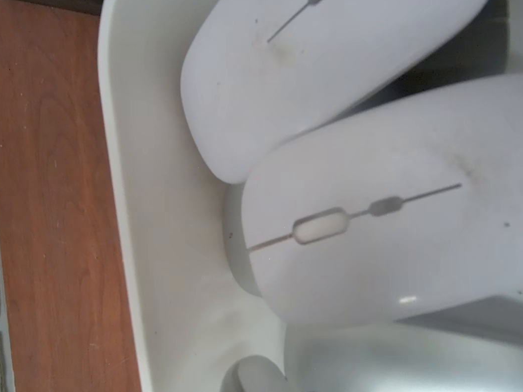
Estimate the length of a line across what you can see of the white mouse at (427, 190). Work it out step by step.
Actual span ≈ 5.7 cm
Endpoints: (404, 98), (456, 304)
Span in the image = √((456 - 404)² + (304 - 98)²) = 212 px
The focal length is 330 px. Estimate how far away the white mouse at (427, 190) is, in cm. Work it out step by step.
Distance = focal length · actual span / span in the image = 330 · 5.7 / 212 = 8.9 cm
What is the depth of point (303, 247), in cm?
10.5
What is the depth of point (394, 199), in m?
0.094
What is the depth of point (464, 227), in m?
0.089
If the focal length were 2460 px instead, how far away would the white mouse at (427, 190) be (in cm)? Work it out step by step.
Distance = focal length · actual span / span in the image = 2460 · 5.7 / 212 = 66.1 cm
